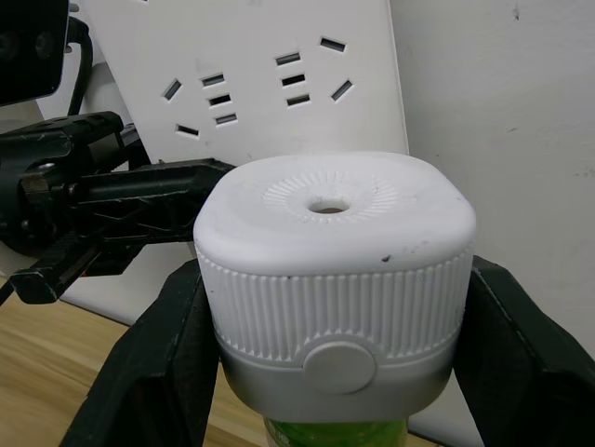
Tell me the distance from the viewpoint to the spot at (292, 232).
Answer: 6.3 centimetres
Depth check: which is nearer the camera, the spot at (493, 36) or the spot at (411, 392)?
Answer: The spot at (411, 392)
The spot at (104, 189) or the spot at (99, 311), farther from camera?
Answer: The spot at (99, 311)
How far is the spot at (493, 36) located from the spot at (104, 189)?
Answer: 15.6 centimetres
